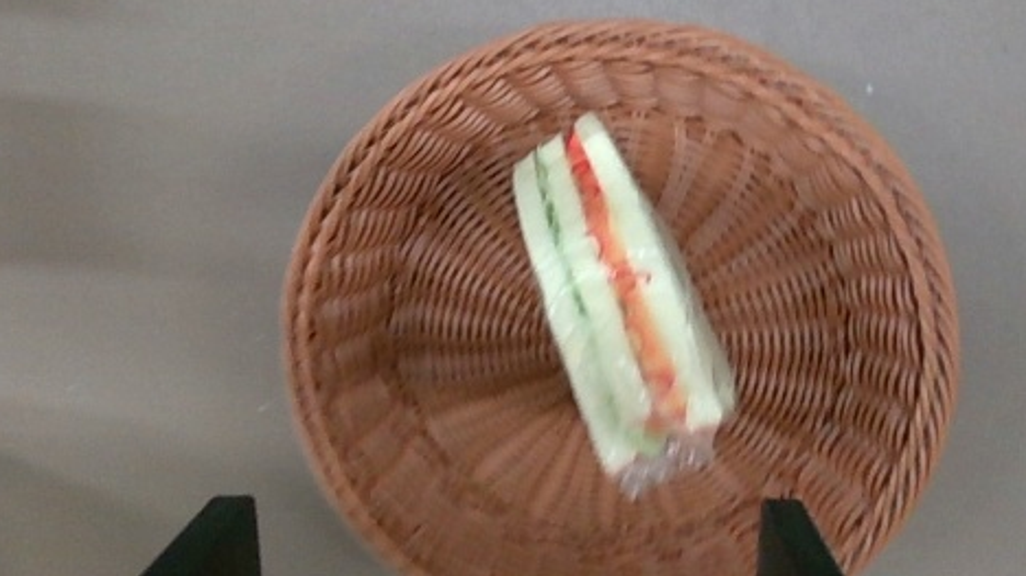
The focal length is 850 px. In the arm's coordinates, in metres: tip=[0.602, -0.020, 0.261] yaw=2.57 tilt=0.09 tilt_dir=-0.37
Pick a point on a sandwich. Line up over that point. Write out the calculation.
Sandwich: pixel (619, 305)
Where the gripper would land: (579, 301)
Gap right in the picture ~ 0.015 m
Gap up in the picture ~ 0.000 m
Picture right, in the arm's axes = (cos(yaw), sin(yaw)) = (cos(2.57), sin(2.57)) = (-0.841, 0.541)
Picture up, in the arm's axes = (-sin(yaw), cos(yaw)) = (-0.541, -0.841)
Move = gap right * picture right + gap up * picture up = 0.015 * (-0.841, 0.541) + 0.000 * (-0.541, -0.841) = (-0.013, 0.008) m
New position = tip + move = (0.602, -0.020) + (-0.013, 0.008) = (0.589, -0.012) m
Length of the move = sqrt((-0.013)**2 + 0.008**2) = 0.015 m
Lined up already (within 0.02 m)? 0.015 < 0.02, so yes
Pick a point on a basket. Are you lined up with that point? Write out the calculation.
Basket: pixel (375, 360)
Where the gripper would land: (579, 301)
Gap right in the picture ~ -0.105 m
Gap up in the picture ~ -0.051 m
Picture right, in the arm's axes = (cos(yaw), sin(yaw)) = (cos(2.57), sin(2.57)) = (-0.841, 0.541)
Picture up, in the arm's axes = (-sin(yaw), cos(yaw)) = (-0.541, -0.841)
Move = gap right * picture right + gap up * picture up = -0.105 * (-0.841, 0.541) + (-0.051) * (-0.541, -0.841) = (0.116, -0.014) m
New position = tip + move = (0.602, -0.020) + (0.116, -0.014) = (0.718, -0.034) m
Length of the move = sqrt(0.116**2 + (-0.014)**2) = 0.117 m
Lined up (within 0.02 m)? 0.117 >= 0.02, so no
